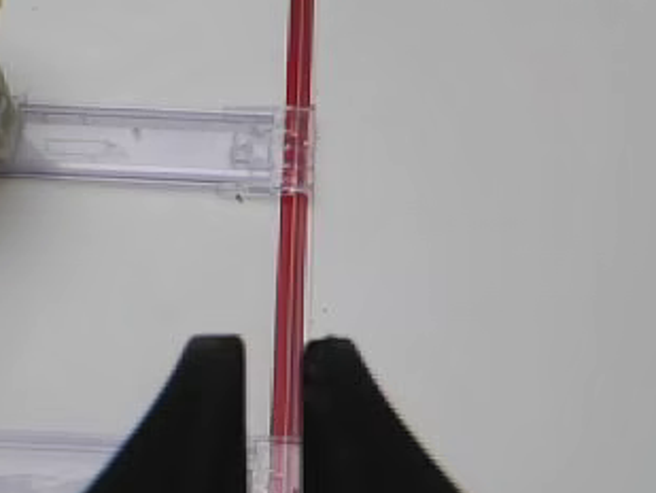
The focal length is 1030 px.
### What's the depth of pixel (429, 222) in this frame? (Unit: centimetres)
Its depth is about 39.3 cm.

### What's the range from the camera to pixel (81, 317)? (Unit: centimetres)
36.4 cm.

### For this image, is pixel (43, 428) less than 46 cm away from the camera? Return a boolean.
true

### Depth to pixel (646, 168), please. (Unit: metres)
Close to 0.410 m.

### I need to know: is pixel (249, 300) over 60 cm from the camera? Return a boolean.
false

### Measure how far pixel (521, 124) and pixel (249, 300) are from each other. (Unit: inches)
About 5.3 in.

